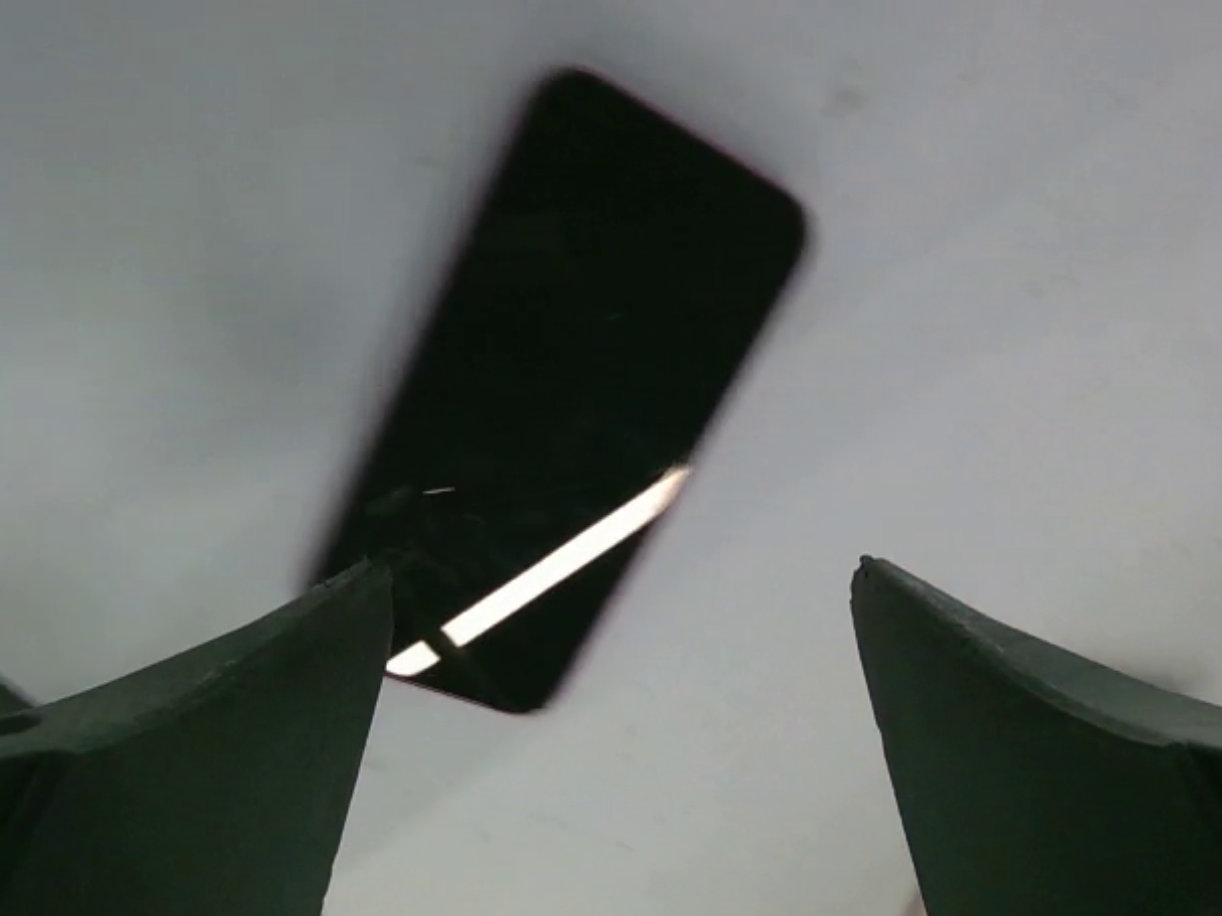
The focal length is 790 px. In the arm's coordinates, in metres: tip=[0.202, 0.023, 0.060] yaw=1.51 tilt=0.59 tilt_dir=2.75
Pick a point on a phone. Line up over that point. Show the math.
Phone: at (621, 270)
Spot straight below the gripper: (583, 504)
Offset right in the image: about 0.009 m
Offset up in the image: about 0.055 m
Image right, in the arm's axes = (cos(yaw), sin(yaw)) = (cos(1.51), sin(1.51)) = (0.061, 0.998)
Image up, in the arm's axes = (-sin(yaw), cos(yaw)) = (-0.998, 0.061)
Move = offset right * image right + offset up * image up = 0.009 * (0.061, 0.998) + 0.055 * (-0.998, 0.061) = (-0.054, 0.012) m
Goal = tip + move = (0.202, 0.023) + (-0.054, 0.012) = (0.148, 0.035) m
Length of the move = sqrt((-0.054)^2 + 0.012^2) = 0.055 m
Already lined up (within 0.02 m)? 0.055 >= 0.02, so no
